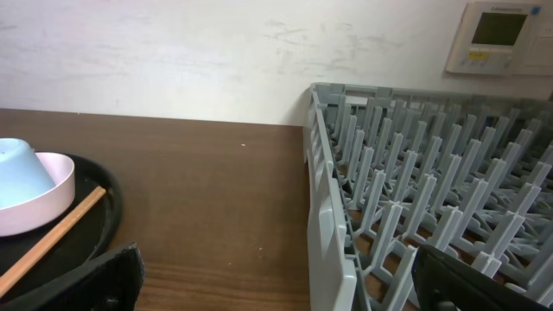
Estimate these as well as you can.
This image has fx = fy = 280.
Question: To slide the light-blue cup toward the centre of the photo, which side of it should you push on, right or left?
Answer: Left

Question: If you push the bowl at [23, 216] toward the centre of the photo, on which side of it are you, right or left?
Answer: Left

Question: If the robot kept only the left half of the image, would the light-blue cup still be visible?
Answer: Yes

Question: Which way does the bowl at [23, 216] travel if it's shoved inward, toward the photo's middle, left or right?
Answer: Right

